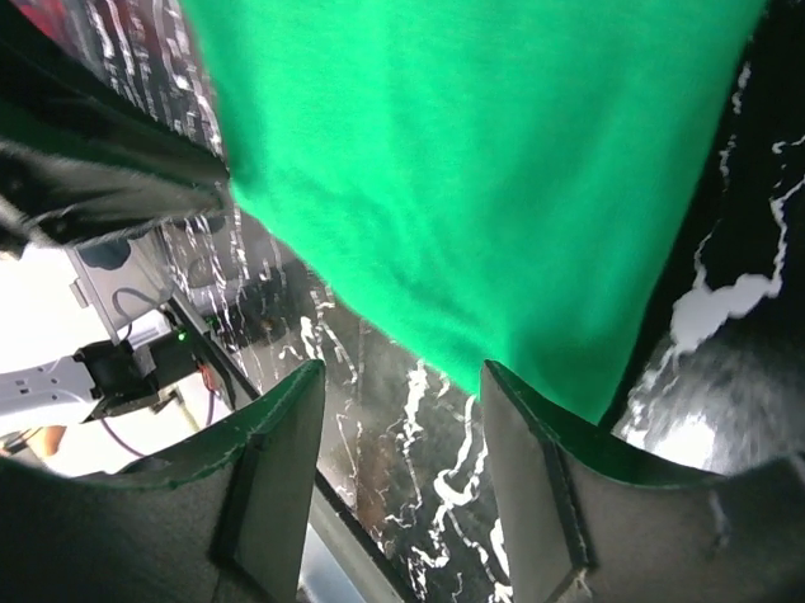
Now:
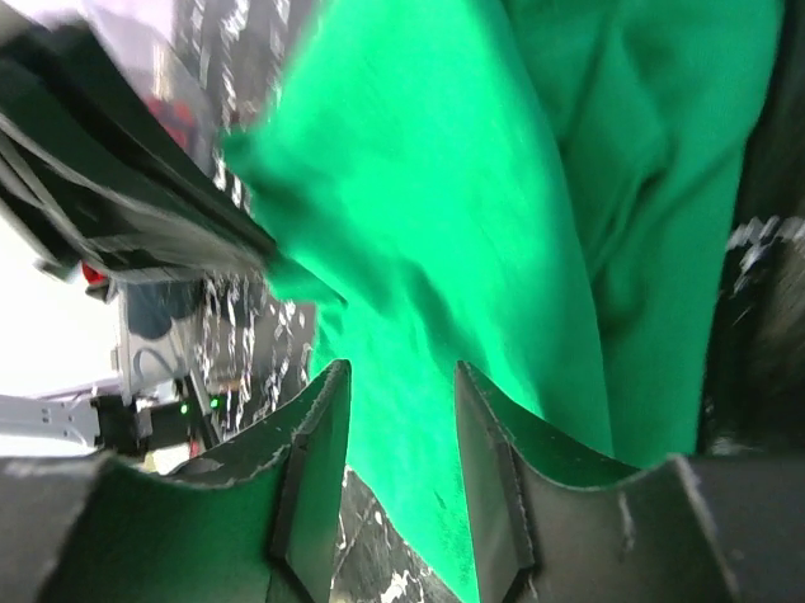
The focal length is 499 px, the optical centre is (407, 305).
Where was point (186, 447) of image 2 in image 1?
[197, 374]
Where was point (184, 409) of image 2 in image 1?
[182, 336]
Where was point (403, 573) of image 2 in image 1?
[418, 365]
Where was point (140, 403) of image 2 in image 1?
[134, 341]
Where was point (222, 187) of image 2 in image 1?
[111, 53]
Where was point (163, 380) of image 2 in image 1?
[148, 312]
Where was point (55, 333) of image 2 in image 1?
[35, 310]
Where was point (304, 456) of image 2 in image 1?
on the gripper
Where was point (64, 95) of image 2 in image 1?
out of view
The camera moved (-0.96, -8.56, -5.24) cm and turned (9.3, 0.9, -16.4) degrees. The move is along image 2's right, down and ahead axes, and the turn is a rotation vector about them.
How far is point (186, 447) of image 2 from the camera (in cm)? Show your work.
Match in image 1: (197, 374)
Lens distortion: small
Corrected for the turn = (197, 374) rotated by (-9.3, -0.9, 16.4) degrees = (159, 392)
Shift in y = 392 − 447 = -55 px
Pixels from centre = 392 − 305 = 87 px
Depth = (focal length × move down − pixels from centre × move ahead) ÷ shift = (499 × (-8.56) − 87 × (-5.24)) ÷ (-55) = (-4271.44 − (-455.88)) ÷ (-55) = -3815.56 ÷ (-55) = 69.4 cm
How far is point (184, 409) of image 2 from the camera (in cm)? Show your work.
Match in image 1: (182, 336)
Lens distortion: small
Corrected for the turn = (182, 336) rotated by (-9.3, -0.9, 16.4) degrees = (158, 350)
Shift in y = 350 − 409 = -59 px
Pixels from centre = 350 − 305 = 45 px
Depth = (focal length × move down − pixels from centre × move ahead) ÷ shift = (499 × (-8.56) − 45 × (-5.24)) ÷ (-59) = (-4271.44 − (-235.8)) ÷ (-59) = -4035.64 ÷ (-59) = 68.4 cm
